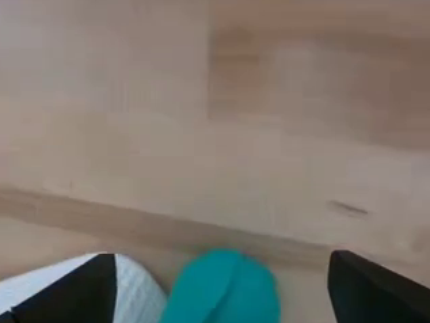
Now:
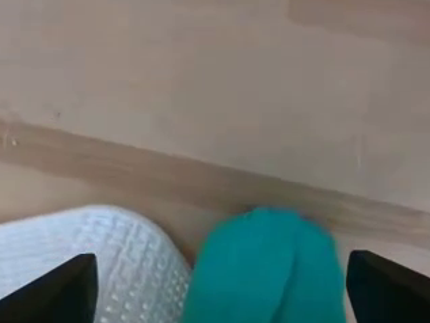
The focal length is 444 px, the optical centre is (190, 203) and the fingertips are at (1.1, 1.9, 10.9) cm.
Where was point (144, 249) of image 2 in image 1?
[131, 281]
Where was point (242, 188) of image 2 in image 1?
[199, 235]
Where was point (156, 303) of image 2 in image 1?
[137, 321]
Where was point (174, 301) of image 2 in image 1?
[151, 319]
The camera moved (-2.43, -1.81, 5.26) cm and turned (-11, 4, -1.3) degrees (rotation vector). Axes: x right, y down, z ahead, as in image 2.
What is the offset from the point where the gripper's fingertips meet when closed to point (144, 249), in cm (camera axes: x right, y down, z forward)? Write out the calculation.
In image 1: (131, 281)
Lens distortion: small
Corrected for the turn = (131, 281) rotated by (11, -4, 1.3) degrees = (99, 194)
Parallax in y = 194 - 249 = -55 px
Pixels from centre = 194 - 203 = -9 px
Depth = (focal length * move down - pixels from centre * move ahead) / parallax = (444 * (-1.81) - (-9) * 5.26) / (-55) = (-803.64 - (-47.34)) / (-55) = -756.3 / (-55) = 13.8 cm
Right of the camera = (x - centre x) * depth / focal length = (144 - 190) * 13.8 / 444 = -1.4 cm
Down from the camera = (y - centre y) * depth / focal length = (249 - 203) * 13.8 / 444 = 1.4 cm
From the fingertips = (right, down, depth) - fingertips = (-1.4, 1.4, 13.8) - (1.1, 1.9, 10.9) = (-2.5, -0.5, 2.9) cm
Between the fingers? no
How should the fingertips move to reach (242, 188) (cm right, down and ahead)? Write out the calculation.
In image 1: (199, 235)
Lens distortion: small
Corrected for the turn = (199, 235) rotated by (11, -4, 1.3) degrees = (168, 149)
Parallax in x = 168 - 242 = -74 px
Pixels from centre = 168 - 190 = -22 px
Depth = (focal length * move right - pixels from centre * move ahead) / parallax = (444 * (-2.43) - (-22) * 5.26) / (-74) = (-1078.92 - (-115.72)) / (-74) = -963.2 / (-74) = 13.0 cm
Right of the camera = (x - centre x) * depth / focal length = (242 - 190) * 13.0 / 444 = 1.5 cm
Down from the camera = (y - centre y) * depth / focal length = (188 - 203) * 13.0 / 444 = -0.4 cm
From the fingertips = (right, down, depth) - fingertips = (1.5, -0.4, 13.0) - (1.1, 1.9, 10.9) = (0.4, -2.3, 2.1) cm
Between the fingers? no
